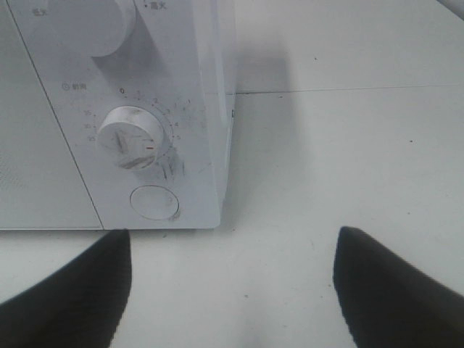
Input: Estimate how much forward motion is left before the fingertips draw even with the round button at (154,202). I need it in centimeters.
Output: 13.6 centimeters
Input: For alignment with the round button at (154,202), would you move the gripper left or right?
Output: left
